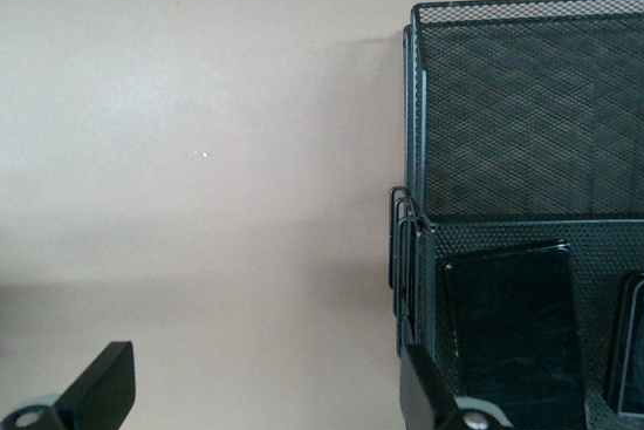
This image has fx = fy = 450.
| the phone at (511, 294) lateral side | Right. |
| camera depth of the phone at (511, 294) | 0.256 m. |
